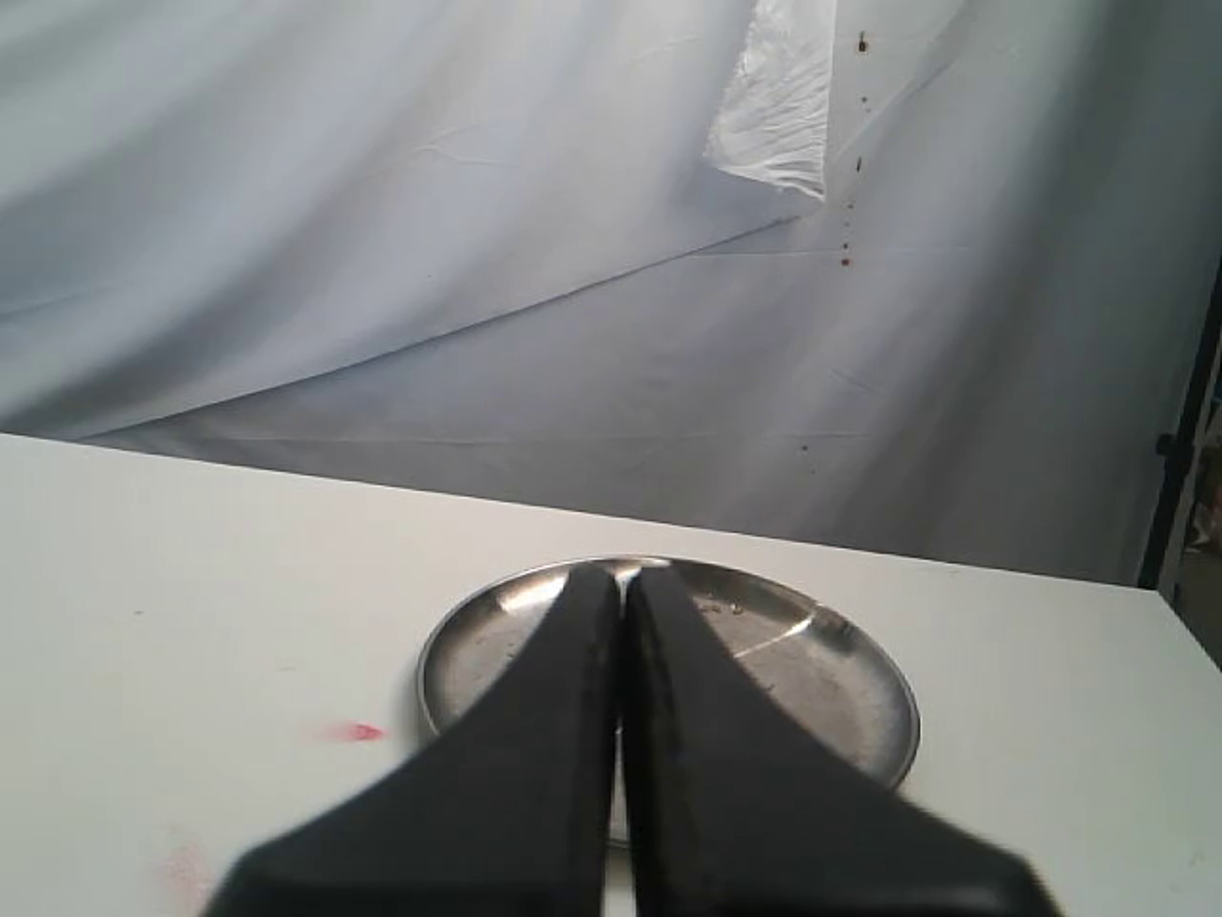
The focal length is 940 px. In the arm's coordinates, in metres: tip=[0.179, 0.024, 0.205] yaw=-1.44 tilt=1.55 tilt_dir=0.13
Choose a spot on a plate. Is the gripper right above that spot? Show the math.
Plate: pixel (841, 686)
Spot straight below the gripper: below the image
Offset right in the image: about 0.148 m
Offset up in the image: about 0.330 m
Image right, in the arm's axes = (cos(yaw), sin(yaw)) = (cos(-1.44), sin(-1.44)) = (0.130, -0.991)
Image up, in the arm's axes = (-sin(yaw), cos(yaw)) = (0.991, 0.130)
Move = offset right * image right + offset up * image up = 0.148 * (0.130, -0.991) + 0.330 * (0.991, 0.130) = (0.346, -0.104) m
New position = tip + move = (0.179, 0.024) + (0.346, -0.104) = (0.525, -0.080) m
Length of the move = sqrt(0.346^2 + (-0.104)^2) = 0.361 m
Lined up (within 0.02 m)? 0.361 >= 0.02, so no
